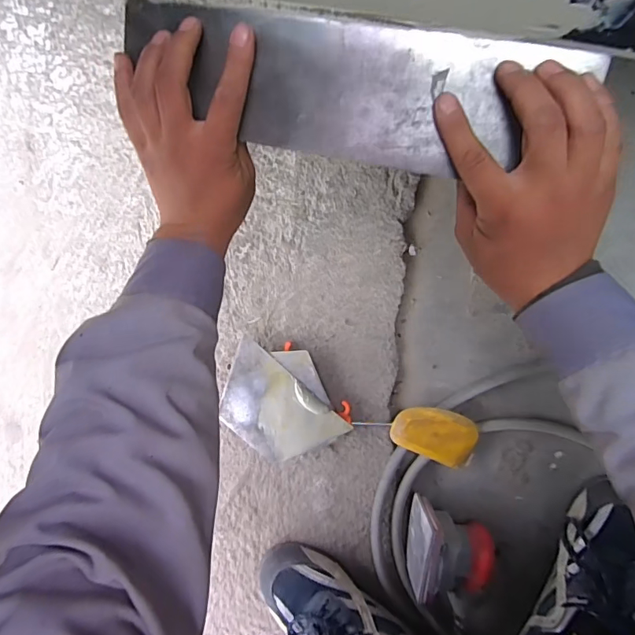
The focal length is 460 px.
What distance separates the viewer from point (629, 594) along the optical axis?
1.626 ft

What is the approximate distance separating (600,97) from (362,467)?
0.48 meters

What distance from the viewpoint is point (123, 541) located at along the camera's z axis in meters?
0.28

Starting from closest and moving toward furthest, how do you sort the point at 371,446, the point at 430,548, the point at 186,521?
1. the point at 186,521
2. the point at 430,548
3. the point at 371,446

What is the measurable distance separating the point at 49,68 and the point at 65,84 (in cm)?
3.3

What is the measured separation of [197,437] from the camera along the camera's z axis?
33.1cm

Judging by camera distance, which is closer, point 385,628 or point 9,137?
point 385,628

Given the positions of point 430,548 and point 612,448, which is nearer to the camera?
point 612,448

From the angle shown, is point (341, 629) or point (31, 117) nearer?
point (341, 629)

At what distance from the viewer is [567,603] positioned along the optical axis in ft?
1.68

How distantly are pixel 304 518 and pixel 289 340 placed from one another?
9.58 inches

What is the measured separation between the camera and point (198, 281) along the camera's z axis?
366 mm

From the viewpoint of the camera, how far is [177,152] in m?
0.34

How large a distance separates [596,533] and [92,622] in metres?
0.52

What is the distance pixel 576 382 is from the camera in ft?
1.03

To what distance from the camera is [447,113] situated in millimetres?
303

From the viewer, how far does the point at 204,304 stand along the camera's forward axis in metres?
0.36

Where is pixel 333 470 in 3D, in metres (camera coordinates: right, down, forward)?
(0.021, 0.202, 0.622)

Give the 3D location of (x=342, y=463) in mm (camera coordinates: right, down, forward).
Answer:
(33, 192, 620)

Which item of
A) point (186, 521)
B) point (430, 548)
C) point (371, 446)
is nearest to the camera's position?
point (186, 521)

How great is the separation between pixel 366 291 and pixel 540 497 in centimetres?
33.7

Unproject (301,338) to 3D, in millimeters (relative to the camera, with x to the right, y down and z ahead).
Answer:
(-21, 27, 606)

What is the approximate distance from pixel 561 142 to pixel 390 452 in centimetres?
43.8
